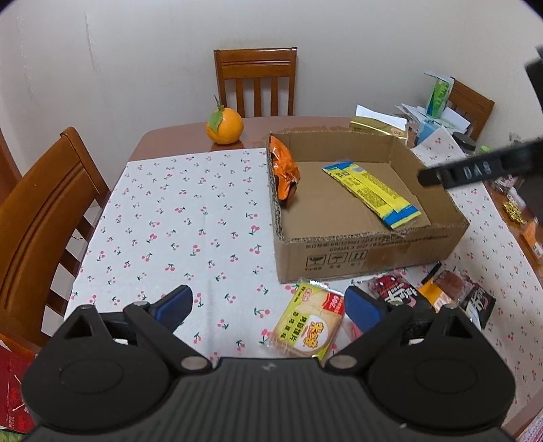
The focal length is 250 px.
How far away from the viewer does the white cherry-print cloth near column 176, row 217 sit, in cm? 36.4 cm
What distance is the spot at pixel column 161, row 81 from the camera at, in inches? 40.3 in
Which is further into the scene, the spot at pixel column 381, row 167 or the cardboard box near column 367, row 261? The spot at pixel column 381, row 167
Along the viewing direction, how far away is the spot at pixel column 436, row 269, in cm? 29.2 cm
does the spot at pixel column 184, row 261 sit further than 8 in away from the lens Yep
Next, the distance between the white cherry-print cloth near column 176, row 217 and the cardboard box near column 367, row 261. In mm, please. 272 mm
